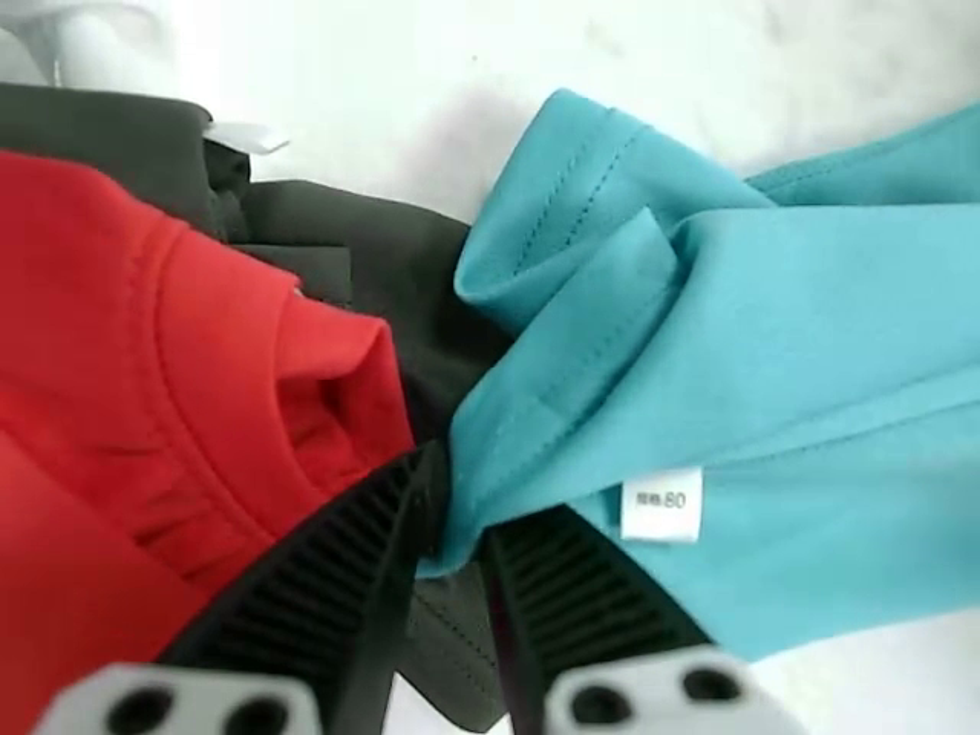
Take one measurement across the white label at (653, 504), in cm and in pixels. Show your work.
True span ≈ 1.5 cm
Endpoints: (622, 504), (702, 504)
Span in pixels = 702 − 622 = 80 px
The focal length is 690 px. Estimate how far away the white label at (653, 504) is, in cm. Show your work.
Depth = focal length × true span ÷ span in pixels = 690 × 1.5 ÷ 80 = 12.9 cm
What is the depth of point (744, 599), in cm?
15.1
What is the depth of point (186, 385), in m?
0.105
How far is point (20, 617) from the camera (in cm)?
10.8
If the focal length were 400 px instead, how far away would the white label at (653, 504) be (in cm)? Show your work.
Depth = focal length × true span ÷ span in pixels = 400 × 1.5 ÷ 80 = 7.5 cm
